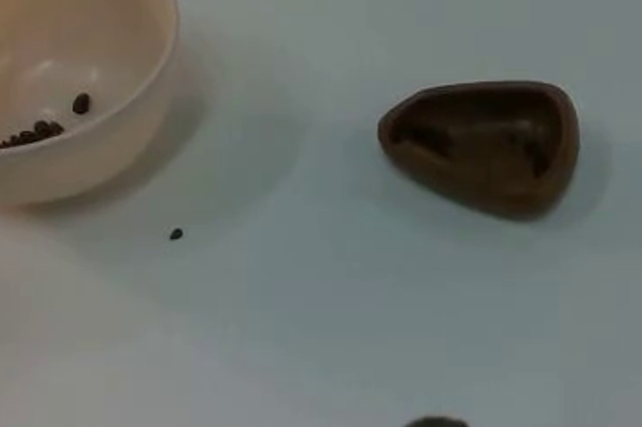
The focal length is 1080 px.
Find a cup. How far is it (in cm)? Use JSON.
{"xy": [481, 144], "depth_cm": 52.3}
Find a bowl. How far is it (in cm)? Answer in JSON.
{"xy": [18, 62], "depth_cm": 55.9}
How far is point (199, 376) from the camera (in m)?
0.452
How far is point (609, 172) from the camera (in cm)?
51.7
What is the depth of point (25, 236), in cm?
50.7
